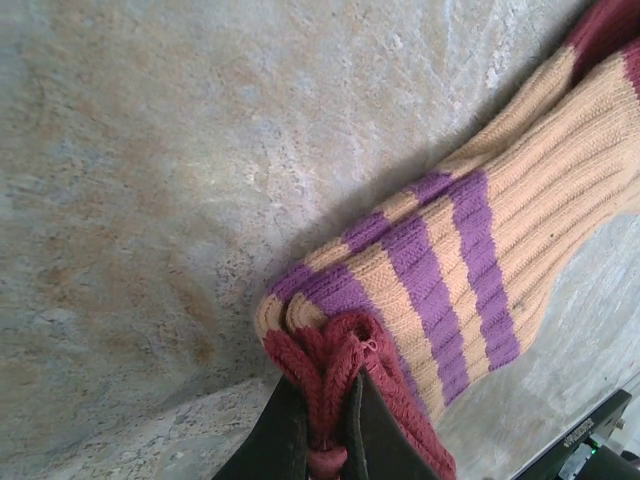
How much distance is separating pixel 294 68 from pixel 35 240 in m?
0.05

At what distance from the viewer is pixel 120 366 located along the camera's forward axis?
0.08 metres

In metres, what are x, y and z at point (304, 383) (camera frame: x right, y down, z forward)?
(-0.003, 0.028, 0.076)

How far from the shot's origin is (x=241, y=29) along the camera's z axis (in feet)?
0.21

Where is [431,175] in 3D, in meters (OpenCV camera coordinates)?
(0.028, -0.017, 0.098)

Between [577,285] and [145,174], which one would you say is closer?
[145,174]

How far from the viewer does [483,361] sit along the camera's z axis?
0.14 meters

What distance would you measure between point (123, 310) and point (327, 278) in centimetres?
4.2

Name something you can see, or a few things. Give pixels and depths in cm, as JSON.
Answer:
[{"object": "dark red cuff", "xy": [335, 365], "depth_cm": 7.9}, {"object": "table", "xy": [150, 200], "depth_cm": 6.7}]

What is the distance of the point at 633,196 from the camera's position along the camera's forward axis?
15.3 centimetres

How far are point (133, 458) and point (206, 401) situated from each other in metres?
0.02

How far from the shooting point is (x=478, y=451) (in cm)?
22.0

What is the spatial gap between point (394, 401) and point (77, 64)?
0.10 meters

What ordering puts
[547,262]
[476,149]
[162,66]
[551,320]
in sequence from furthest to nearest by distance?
[551,320] > [547,262] > [476,149] > [162,66]

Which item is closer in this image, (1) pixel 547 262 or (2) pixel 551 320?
(1) pixel 547 262

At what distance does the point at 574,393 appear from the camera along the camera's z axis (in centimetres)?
29.1

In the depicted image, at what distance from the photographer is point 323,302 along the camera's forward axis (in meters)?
0.09

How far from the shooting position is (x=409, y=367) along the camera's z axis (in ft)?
0.38
